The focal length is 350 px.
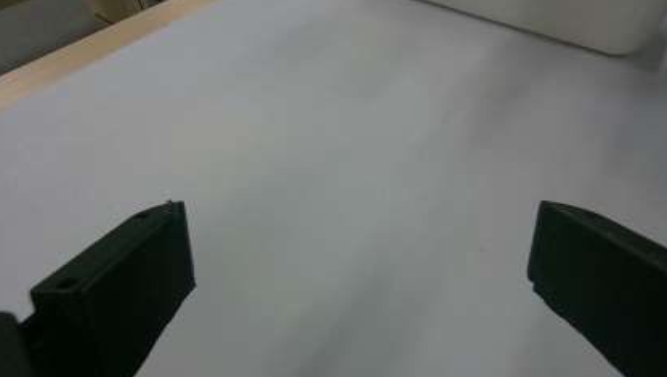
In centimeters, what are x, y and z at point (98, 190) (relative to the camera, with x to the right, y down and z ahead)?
(-15.1, 0.1, 22.1)

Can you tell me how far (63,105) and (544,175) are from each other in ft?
1.184

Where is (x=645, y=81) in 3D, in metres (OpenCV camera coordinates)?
(0.248, -0.085, 0.276)

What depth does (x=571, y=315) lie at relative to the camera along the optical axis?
0.082 meters

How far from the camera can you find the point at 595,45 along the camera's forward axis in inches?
11.36

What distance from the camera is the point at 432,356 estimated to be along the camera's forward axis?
0.519 ft

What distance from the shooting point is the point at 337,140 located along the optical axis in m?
0.244

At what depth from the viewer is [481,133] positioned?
246 mm

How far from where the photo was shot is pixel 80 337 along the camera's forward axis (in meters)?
0.057

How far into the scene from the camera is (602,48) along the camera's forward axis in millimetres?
288

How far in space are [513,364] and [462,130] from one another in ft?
0.499

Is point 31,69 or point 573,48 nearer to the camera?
point 573,48

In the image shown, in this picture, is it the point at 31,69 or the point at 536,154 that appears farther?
the point at 31,69

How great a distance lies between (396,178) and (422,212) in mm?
29

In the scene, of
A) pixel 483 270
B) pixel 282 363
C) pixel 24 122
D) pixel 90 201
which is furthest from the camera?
pixel 24 122

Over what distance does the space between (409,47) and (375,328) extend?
25.0 centimetres

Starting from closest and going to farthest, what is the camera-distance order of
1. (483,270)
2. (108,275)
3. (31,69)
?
(108,275)
(483,270)
(31,69)

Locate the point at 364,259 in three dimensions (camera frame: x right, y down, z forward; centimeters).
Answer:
(1.7, 3.8, 18.9)

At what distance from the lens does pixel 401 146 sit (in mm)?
240

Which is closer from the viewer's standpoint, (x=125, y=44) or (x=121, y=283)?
(x=121, y=283)

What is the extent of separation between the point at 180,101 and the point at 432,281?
0.229 metres

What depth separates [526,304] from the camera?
0.172m

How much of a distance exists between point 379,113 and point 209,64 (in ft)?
0.523
